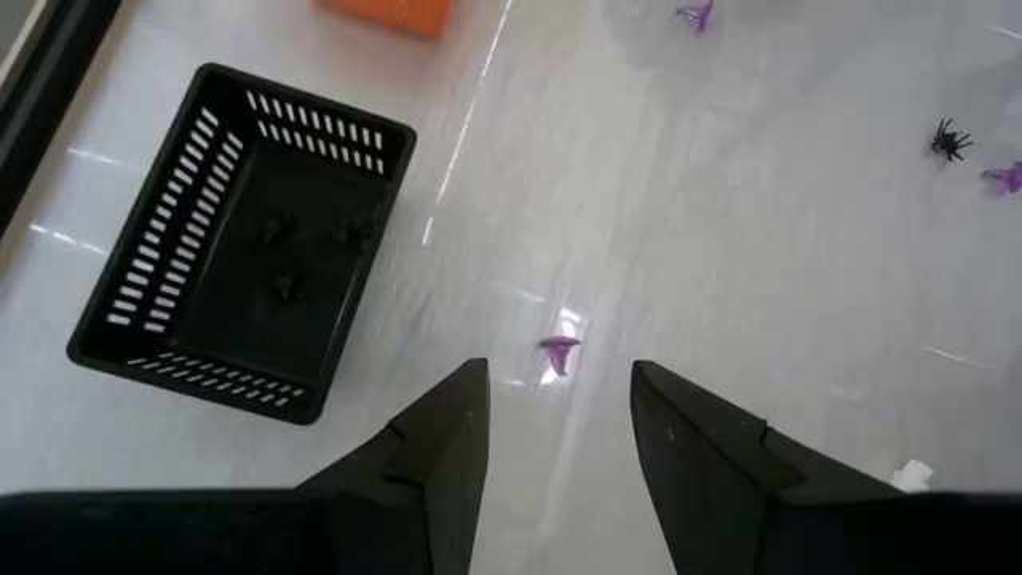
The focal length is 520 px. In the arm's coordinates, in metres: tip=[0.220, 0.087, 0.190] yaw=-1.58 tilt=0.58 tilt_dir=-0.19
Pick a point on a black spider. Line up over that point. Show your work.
Black spider: at (952, 142)
Going straight down, the gripper lands at: (495, 398)
Error right in the picture: about 0.335 m
Error up in the picture: about 0.184 m
Picture right, in the arm's axes = (cos(yaw), sin(yaw)) = (cos(-1.58), sin(-1.58)) = (-0.009, -1.000)
Picture up, in the arm's axes = (-sin(yaw), cos(yaw)) = (1.000, -0.009)
Move = error right * picture right + error up * picture up = 0.335 * (-0.009, -1.000) + 0.184 * (1.000, -0.009) = (0.181, -0.337) m
New position = tip + move = (0.220, 0.087) + (0.181, -0.337) = (0.401, -0.250) m
Distance to move = sqrt(0.181^2 + (-0.337)^2) = 0.383 m
Already lined up (within 0.02 m)? 0.383 >= 0.02, so no
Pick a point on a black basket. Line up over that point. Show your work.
Black basket: at (217, 318)
Going straight down, the gripper lands at: (495, 398)
Error right in the picture: about -0.154 m
Error up in the picture: about 0.043 m
Picture right, in the arm's axes = (cos(yaw), sin(yaw)) = (cos(-1.58), sin(-1.58)) = (-0.009, -1.000)
Picture up, in the arm's axes = (-sin(yaw), cos(yaw)) = (1.000, -0.009)
Move = error right * picture right + error up * picture up = -0.154 * (-0.009, -1.000) + 0.043 * (1.000, -0.009) = (0.044, 0.154) m
New position = tip + move = (0.220, 0.087) + (0.044, 0.154) = (0.264, 0.241) m
Distance to move = sqrt(0.044^2 + 0.154^2) = 0.160 m
Already lined up (within 0.02 m)? 0.160 >= 0.02, so no
